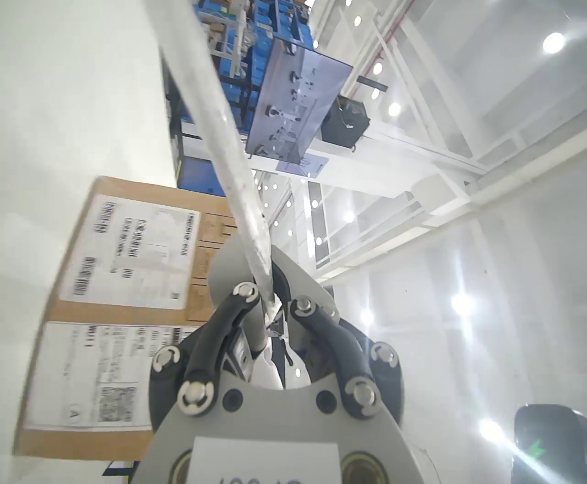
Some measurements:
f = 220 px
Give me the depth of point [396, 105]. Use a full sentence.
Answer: The camera is separated from point [396, 105] by 437.5 cm.
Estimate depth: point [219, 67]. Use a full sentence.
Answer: Point [219, 67] sits 278.5 cm from the camera.
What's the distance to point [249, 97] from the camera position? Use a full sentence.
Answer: Looking through the camera, point [249, 97] is about 233.8 cm away.
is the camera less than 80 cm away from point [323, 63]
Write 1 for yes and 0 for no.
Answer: 0
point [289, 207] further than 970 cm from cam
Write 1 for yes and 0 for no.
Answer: 0
